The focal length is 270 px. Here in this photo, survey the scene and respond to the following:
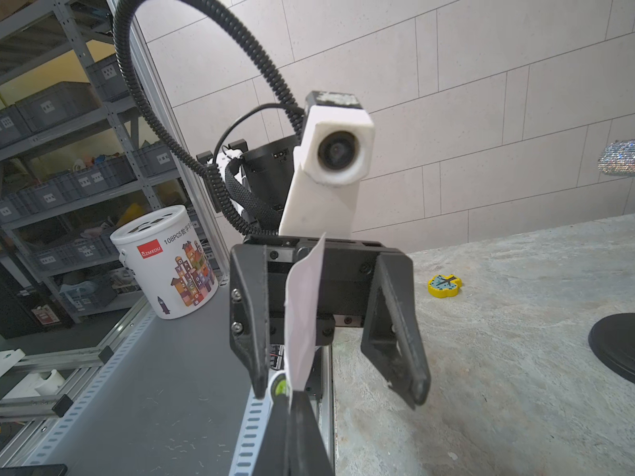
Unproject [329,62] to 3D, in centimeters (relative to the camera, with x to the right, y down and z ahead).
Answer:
(1.9, -33.7, 57.9)

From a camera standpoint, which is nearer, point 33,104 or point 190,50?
point 190,50

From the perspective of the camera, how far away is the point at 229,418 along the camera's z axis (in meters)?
0.383

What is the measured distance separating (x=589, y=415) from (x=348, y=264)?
35.0cm

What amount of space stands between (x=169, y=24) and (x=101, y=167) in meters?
1.563

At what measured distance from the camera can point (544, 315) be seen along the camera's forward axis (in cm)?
43.8

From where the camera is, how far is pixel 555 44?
0.554m

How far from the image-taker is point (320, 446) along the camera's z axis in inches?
2.48

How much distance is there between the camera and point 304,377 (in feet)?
0.337

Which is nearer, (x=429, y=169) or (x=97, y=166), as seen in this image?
(x=429, y=169)

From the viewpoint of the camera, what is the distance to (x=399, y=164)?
25.69 inches

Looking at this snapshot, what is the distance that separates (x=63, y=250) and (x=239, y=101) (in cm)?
237.3

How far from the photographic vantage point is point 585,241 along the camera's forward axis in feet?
1.841

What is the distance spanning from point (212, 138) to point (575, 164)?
804mm

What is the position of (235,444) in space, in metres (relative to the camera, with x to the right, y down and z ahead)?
(-0.115, 0.269, 0.348)

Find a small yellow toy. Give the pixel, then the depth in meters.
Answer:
(444,285), 0.519 meters

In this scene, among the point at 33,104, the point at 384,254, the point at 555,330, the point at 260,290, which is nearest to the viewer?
the point at 260,290

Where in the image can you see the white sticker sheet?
(302, 313)

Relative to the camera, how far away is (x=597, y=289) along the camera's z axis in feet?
1.512
